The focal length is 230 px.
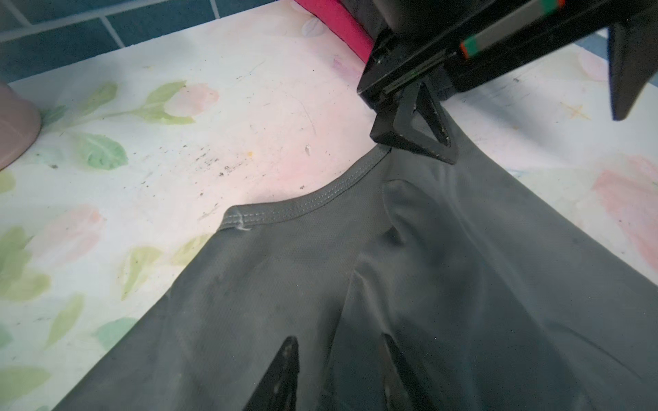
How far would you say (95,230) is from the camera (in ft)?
0.489

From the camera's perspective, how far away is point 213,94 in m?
0.212

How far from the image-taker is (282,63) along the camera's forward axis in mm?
238

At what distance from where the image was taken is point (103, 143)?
0.181 m

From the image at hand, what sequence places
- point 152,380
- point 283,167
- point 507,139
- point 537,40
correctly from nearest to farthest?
point 537,40, point 152,380, point 283,167, point 507,139

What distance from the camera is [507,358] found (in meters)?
0.127

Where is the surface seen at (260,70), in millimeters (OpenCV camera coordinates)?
(-73, -133, 231)

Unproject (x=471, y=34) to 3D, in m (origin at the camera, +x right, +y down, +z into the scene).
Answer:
(0.057, -0.070, 0.097)

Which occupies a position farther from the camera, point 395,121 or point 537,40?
point 395,121

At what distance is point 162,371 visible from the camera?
0.118 m

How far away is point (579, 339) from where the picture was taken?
0.440ft

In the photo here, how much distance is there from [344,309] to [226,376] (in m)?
0.068

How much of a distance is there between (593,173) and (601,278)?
0.093 meters

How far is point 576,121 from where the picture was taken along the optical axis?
0.728ft

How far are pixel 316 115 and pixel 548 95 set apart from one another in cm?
24.0

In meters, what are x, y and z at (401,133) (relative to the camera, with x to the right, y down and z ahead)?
(0.043, -0.047, 0.146)

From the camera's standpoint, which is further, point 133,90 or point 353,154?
point 133,90

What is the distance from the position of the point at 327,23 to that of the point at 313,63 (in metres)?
0.067

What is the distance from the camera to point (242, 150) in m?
0.185

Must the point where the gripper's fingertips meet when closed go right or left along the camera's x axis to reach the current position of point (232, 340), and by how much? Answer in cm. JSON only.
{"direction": "left", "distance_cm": 5.4}

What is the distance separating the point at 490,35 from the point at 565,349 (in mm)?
160

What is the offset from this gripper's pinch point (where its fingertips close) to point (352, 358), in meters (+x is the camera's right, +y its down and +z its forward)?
(0.011, 0.022, 0.029)

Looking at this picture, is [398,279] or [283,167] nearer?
[398,279]

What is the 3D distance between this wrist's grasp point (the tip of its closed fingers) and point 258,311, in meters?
0.057

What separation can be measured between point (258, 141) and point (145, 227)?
9.7cm

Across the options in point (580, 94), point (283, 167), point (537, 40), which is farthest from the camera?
point (580, 94)

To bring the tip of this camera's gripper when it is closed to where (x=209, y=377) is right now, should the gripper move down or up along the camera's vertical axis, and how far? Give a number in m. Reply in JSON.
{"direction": "down", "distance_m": 0.027}
